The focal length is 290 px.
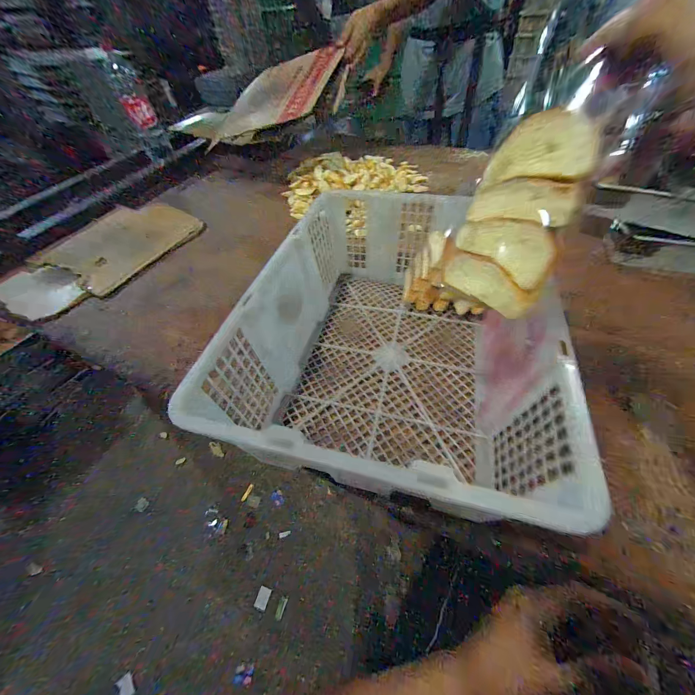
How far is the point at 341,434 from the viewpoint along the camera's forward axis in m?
0.404

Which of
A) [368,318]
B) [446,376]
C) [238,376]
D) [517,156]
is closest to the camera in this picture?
[517,156]

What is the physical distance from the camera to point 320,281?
532 millimetres

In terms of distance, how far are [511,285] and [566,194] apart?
64 mm

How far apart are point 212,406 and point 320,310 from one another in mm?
279

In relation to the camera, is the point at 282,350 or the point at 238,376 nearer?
the point at 238,376

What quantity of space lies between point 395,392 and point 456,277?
22.2 centimetres

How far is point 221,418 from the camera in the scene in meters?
0.315

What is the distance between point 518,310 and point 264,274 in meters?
0.285

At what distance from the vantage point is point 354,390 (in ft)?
1.446

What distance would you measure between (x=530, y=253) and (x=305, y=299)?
0.340m

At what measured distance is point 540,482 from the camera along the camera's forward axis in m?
0.255

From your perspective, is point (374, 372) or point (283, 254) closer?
point (283, 254)

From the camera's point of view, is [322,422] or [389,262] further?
[389,262]

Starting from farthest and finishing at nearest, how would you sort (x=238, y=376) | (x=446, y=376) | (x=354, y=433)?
(x=446, y=376) > (x=354, y=433) > (x=238, y=376)

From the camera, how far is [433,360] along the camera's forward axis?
1.546ft

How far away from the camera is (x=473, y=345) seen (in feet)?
1.575

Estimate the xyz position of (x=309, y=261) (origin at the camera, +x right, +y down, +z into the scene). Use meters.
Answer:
(-0.063, -0.143, 0.483)

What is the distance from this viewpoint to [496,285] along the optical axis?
230mm

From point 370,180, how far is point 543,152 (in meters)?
0.686

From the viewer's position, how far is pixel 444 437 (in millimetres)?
387

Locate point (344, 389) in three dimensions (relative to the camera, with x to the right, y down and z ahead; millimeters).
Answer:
(-5, 63, 444)

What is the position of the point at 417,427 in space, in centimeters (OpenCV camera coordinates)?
(9.7, 10.9, 40.0)
